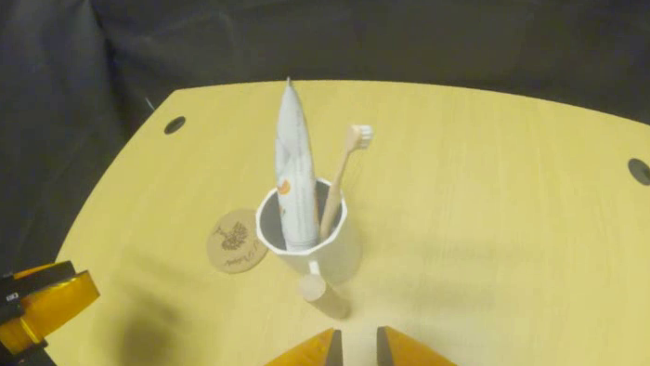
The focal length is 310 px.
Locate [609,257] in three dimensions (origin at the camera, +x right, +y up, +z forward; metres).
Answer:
(0.320, -0.093, 0.210)

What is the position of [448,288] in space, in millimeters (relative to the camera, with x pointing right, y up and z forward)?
(122, -120, 262)

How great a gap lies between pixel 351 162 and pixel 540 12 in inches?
16.22

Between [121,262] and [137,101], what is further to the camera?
[137,101]

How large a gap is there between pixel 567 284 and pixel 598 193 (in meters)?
0.16

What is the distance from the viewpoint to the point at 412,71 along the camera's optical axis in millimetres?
504

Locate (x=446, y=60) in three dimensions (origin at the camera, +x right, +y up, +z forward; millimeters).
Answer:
(206, 251, 455)

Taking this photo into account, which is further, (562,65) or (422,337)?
(562,65)

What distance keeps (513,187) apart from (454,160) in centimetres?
8.9

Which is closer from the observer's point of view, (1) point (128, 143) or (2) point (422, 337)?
(2) point (422, 337)

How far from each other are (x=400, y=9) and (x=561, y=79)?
0.31m

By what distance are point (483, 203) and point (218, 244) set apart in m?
0.34

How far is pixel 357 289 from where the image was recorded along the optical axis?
290 mm

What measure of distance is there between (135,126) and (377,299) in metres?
1.25

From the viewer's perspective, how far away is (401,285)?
0.28 metres

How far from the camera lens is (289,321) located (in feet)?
0.93

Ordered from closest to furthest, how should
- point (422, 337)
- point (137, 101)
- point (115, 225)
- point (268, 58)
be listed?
point (422, 337) < point (115, 225) < point (268, 58) < point (137, 101)

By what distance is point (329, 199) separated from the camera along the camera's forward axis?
232 millimetres

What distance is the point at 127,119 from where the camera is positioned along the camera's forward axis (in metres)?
1.03

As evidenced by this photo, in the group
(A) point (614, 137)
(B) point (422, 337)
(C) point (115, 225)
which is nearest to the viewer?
(B) point (422, 337)

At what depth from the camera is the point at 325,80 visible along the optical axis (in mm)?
612

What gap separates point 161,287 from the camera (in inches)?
13.77

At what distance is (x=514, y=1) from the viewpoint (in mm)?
302
